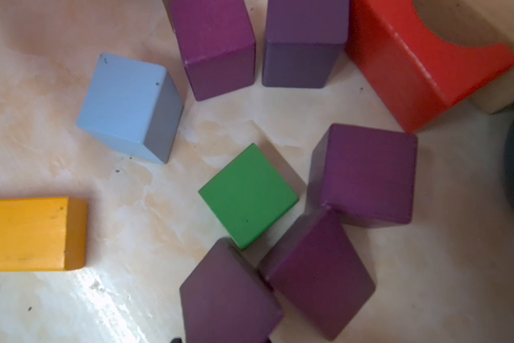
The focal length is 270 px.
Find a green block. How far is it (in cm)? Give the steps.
Position in the image: (248, 195)
Endpoints: (219, 221), (277, 171)
Apparent size = √((277 − 219)² + (221 − 171)²) = 77 px
True size ≈ 3.0 cm
Depth = focal length × true size / apparent size = 270 × 3.0 / 77 = 10.5 cm
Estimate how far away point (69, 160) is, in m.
0.14
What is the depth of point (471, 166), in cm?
11.7
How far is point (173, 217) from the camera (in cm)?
12.7
